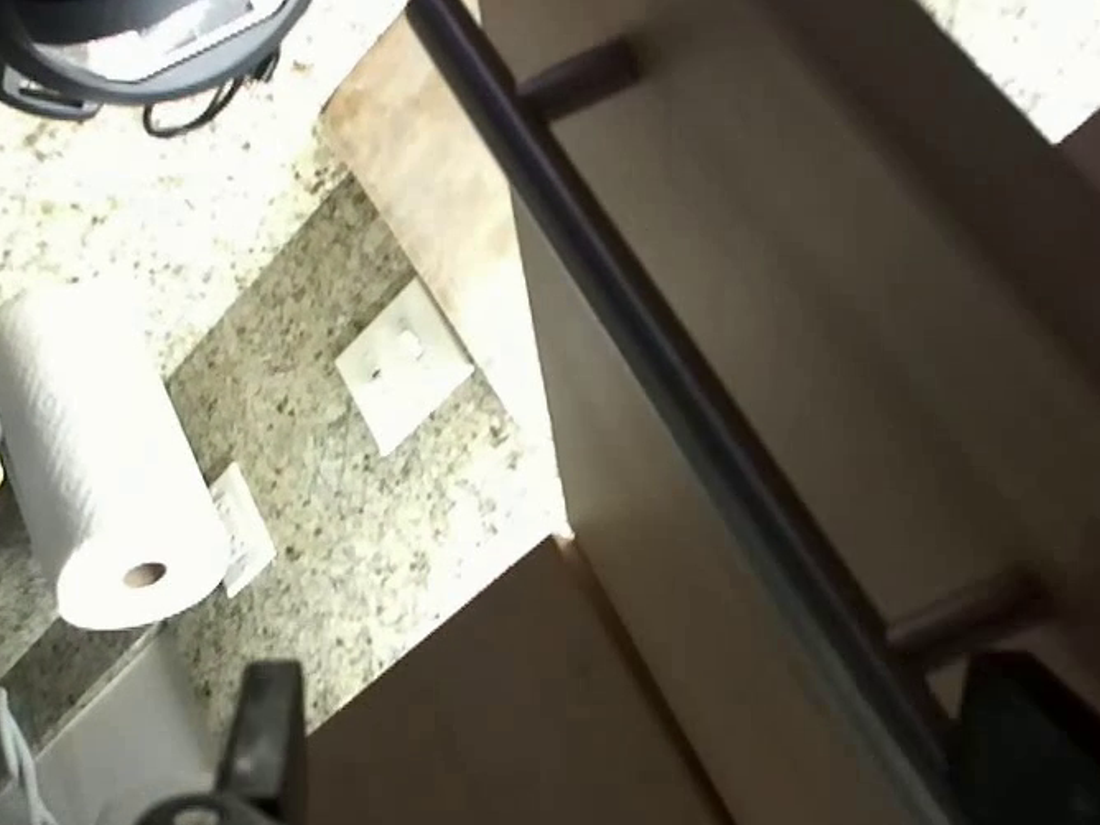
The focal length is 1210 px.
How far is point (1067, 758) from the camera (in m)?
0.14
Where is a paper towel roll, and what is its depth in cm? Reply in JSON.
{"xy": [104, 455], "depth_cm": 103.8}
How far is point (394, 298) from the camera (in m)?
1.08
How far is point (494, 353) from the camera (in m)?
0.96
